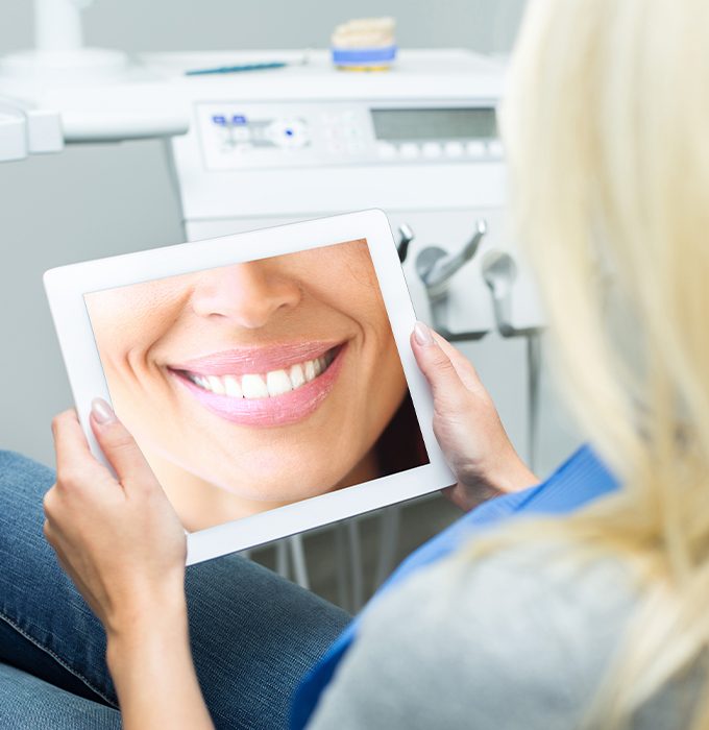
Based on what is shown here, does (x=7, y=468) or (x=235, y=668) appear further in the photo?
(x=7, y=468)

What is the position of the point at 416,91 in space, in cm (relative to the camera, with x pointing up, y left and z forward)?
(33, -7, 116)

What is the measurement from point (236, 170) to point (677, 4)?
2.50 feet

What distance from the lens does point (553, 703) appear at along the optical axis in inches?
14.7

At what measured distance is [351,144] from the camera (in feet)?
3.66

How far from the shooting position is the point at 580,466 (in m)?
0.50

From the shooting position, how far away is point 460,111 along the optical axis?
1.18 meters

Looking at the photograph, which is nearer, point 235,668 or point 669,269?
point 669,269

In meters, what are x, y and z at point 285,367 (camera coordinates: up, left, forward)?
(0.00, 0.06, 0.81)

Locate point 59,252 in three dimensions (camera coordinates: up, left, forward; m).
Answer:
(0.17, 0.45, 1.48)

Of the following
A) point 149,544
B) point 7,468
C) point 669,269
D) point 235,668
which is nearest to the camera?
point 669,269

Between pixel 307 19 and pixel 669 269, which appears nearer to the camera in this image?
pixel 669 269

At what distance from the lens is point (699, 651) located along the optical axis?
14.5 inches

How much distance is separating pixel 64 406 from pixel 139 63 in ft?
1.95

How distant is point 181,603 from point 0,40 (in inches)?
41.1

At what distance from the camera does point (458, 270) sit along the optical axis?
1.04 metres

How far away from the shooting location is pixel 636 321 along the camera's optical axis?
387 mm

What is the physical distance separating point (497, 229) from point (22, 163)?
73cm

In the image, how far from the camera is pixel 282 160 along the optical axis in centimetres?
108

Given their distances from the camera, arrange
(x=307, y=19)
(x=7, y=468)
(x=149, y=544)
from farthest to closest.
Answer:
(x=307, y=19), (x=7, y=468), (x=149, y=544)

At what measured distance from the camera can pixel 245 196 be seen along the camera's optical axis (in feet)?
3.46

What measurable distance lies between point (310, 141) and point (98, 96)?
239 millimetres

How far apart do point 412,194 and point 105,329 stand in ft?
1.64
